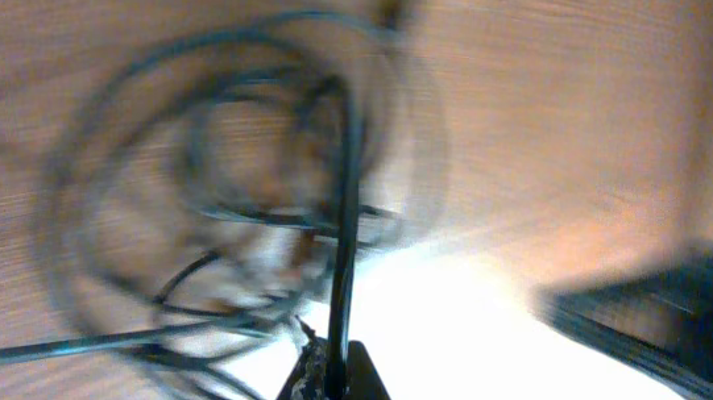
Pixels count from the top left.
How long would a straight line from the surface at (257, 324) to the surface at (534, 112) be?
9.3 inches
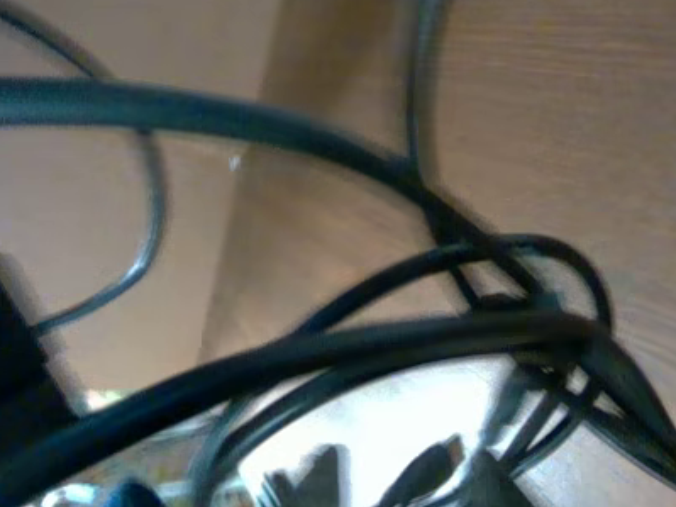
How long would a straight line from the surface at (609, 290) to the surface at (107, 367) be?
31.5 inches
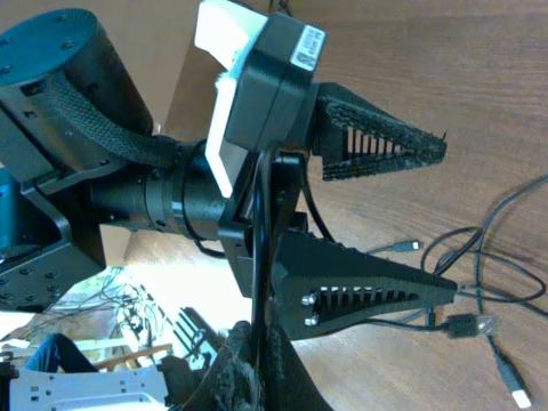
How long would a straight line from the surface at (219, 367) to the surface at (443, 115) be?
18.2 inches
